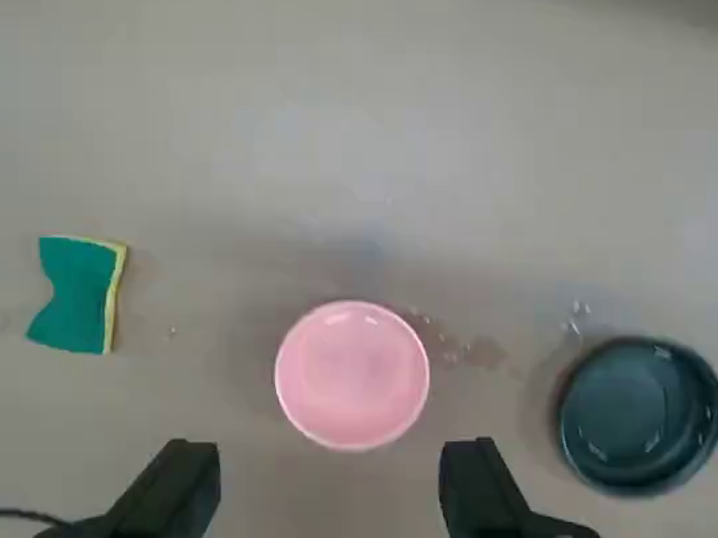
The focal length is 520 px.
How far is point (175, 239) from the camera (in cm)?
47.9
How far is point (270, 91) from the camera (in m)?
0.458
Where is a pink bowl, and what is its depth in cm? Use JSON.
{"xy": [352, 361], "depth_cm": 48.8}
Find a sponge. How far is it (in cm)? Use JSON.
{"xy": [83, 267], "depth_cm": 47.3}
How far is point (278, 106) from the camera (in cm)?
46.1
